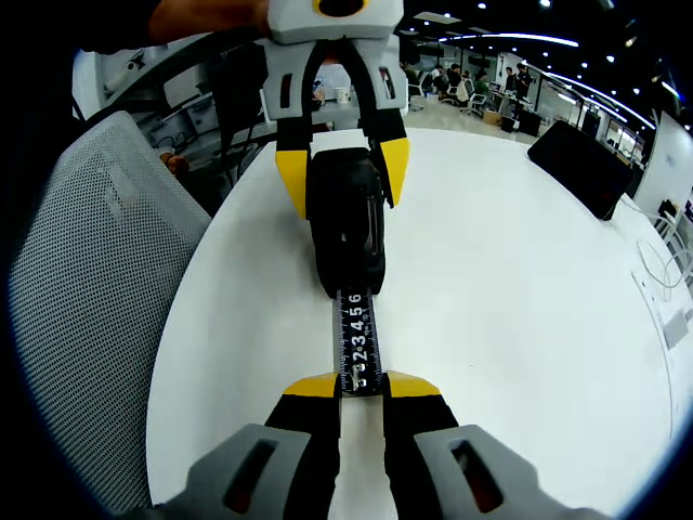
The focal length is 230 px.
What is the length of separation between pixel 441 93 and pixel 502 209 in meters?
5.008

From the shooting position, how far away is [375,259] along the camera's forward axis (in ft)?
0.453

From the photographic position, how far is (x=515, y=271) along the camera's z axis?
0.167m

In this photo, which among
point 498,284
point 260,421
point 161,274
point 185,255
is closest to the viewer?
point 260,421

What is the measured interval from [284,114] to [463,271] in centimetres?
17.5

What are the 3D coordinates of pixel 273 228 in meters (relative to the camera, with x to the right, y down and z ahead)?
(-0.083, -0.039, 0.220)

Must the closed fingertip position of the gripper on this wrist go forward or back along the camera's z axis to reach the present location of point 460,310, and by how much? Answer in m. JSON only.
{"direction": "forward", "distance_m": 0.024}

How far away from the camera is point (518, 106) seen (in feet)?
8.952

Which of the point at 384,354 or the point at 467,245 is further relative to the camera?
the point at 467,245

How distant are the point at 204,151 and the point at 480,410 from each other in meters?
1.238

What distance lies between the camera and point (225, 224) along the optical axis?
233 mm

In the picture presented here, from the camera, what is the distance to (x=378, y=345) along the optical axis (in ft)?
0.416

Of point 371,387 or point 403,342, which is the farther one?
point 403,342

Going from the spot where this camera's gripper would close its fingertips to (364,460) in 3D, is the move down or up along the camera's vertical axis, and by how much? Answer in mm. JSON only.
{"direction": "down", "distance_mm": 43}

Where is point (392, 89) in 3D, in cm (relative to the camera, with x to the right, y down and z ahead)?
(2.5, -11.8, 11.8)

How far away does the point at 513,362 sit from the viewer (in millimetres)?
118

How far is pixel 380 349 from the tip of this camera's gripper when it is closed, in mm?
19

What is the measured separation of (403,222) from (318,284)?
10.0cm

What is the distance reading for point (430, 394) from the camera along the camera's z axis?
0.262 ft

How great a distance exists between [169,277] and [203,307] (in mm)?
81

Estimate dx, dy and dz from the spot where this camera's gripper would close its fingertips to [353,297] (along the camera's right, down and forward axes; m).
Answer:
(-0.005, -0.042, 0.022)

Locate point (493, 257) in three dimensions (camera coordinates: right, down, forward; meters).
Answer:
(0.123, -0.008, 0.179)

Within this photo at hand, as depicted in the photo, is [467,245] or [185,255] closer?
[467,245]

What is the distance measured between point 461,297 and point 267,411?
152mm

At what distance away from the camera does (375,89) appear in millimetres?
117

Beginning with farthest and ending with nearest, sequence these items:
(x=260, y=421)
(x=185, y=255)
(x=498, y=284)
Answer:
(x=185, y=255) > (x=498, y=284) > (x=260, y=421)

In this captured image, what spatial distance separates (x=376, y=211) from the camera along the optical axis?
12.6 cm
